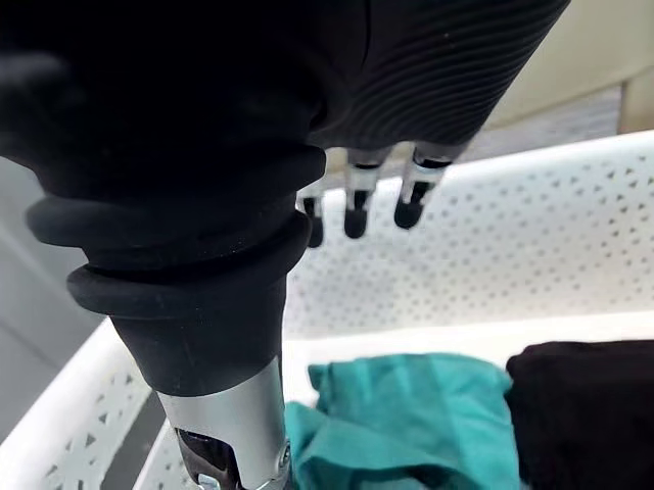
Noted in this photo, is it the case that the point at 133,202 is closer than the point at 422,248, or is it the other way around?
the point at 133,202

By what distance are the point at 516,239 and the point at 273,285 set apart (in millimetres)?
222

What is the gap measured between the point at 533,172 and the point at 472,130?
15.9 centimetres

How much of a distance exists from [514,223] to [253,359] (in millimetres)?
217

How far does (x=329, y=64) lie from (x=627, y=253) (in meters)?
0.279

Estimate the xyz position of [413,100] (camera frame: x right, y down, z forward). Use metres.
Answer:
(0.020, -0.033, 0.066)

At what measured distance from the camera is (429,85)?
62 mm

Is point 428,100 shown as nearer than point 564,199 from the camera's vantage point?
Yes

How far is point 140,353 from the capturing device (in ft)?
0.209

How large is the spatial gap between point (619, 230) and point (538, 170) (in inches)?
3.18

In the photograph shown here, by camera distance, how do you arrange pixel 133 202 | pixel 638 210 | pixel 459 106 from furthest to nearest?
1. pixel 638 210
2. pixel 459 106
3. pixel 133 202

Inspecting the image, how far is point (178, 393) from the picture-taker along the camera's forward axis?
67 mm

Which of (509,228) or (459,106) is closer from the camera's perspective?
(459,106)

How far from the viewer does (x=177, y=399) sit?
0.068 meters

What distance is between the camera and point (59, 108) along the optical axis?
3.8cm

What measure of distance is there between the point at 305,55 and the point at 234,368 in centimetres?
6.1

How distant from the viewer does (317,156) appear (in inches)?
2.45

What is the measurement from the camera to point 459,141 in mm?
79

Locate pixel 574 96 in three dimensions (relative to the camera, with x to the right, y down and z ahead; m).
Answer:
(0.203, -0.128, 0.242)

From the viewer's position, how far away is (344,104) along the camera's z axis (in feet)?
0.208

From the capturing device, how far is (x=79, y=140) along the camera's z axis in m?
0.041

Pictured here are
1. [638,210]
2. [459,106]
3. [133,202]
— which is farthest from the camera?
[638,210]

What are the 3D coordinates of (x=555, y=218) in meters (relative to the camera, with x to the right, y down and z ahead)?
(0.163, -0.027, 0.212)
